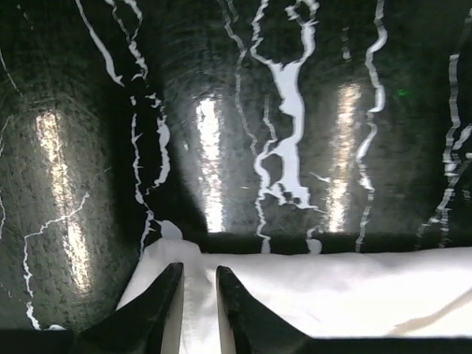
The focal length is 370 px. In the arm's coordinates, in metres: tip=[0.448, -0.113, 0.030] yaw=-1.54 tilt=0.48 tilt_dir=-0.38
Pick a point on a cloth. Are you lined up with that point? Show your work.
Cloth: at (438, 291)
Where the gripper would land: (194, 261)
Error right in the image: about 0.124 m
Error up in the image: about -0.025 m
Image right, in the arm's axes = (cos(yaw), sin(yaw)) = (cos(-1.54), sin(-1.54)) = (0.031, -1.000)
Image up, in the arm's axes = (-sin(yaw), cos(yaw)) = (1.000, 0.031)
Move = error right * image right + error up * image up = 0.124 * (0.031, -1.000) + (-0.025) * (1.000, 0.031) = (-0.021, -0.125) m
Goal = tip + move = (0.448, -0.113) + (-0.021, -0.125) = (0.427, -0.238) m
Length of the move = sqrt((-0.021)^2 + (-0.125)^2) = 0.127 m
Lined up (within 0.02 m)? 0.127 >= 0.02, so no
